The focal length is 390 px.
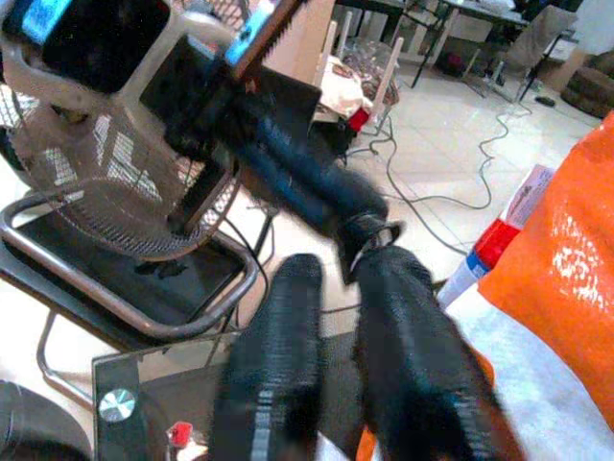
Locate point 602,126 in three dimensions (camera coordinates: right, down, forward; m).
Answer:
(0.195, -0.066, 0.255)

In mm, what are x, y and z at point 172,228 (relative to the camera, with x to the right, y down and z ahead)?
(-62, 1, 178)

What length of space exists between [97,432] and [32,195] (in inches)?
20.62

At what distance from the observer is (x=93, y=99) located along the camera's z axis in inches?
6.02

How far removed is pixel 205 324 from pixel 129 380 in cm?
21.2

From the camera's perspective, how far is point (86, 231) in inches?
21.55

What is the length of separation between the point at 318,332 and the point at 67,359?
1.042 metres

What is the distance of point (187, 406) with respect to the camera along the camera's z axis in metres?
0.366

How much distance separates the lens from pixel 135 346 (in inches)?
22.12

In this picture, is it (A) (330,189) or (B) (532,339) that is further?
(B) (532,339)

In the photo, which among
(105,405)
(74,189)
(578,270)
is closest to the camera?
(578,270)

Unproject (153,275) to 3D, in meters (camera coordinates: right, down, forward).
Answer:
(-0.261, 0.084, 0.664)

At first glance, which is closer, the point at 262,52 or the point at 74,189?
the point at 262,52

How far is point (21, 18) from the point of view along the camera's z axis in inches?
4.41

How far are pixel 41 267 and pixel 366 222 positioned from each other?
64.4 centimetres

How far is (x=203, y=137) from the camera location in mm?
142

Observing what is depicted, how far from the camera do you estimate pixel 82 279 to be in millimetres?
580

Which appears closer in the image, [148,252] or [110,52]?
[110,52]

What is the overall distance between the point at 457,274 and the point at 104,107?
15.42 inches

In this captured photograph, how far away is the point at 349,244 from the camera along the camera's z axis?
0.376 ft

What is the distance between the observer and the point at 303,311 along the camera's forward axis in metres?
0.070

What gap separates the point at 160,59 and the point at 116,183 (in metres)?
0.416

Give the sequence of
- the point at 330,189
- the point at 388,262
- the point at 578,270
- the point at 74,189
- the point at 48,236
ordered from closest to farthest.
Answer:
the point at 388,262
the point at 330,189
the point at 578,270
the point at 74,189
the point at 48,236
